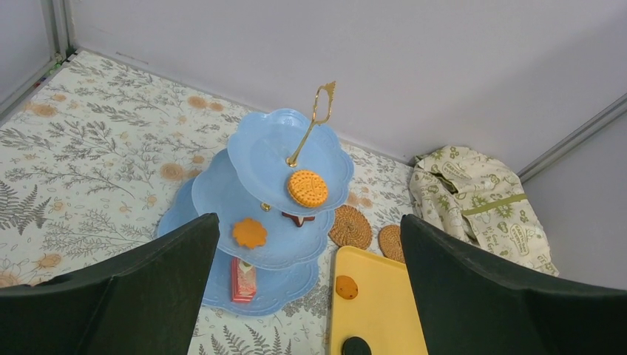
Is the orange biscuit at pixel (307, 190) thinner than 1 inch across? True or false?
False.

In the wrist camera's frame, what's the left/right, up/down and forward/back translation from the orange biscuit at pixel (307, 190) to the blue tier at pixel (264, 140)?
2.1 inches to the left, 2.3 inches up, 1.3 inches forward.

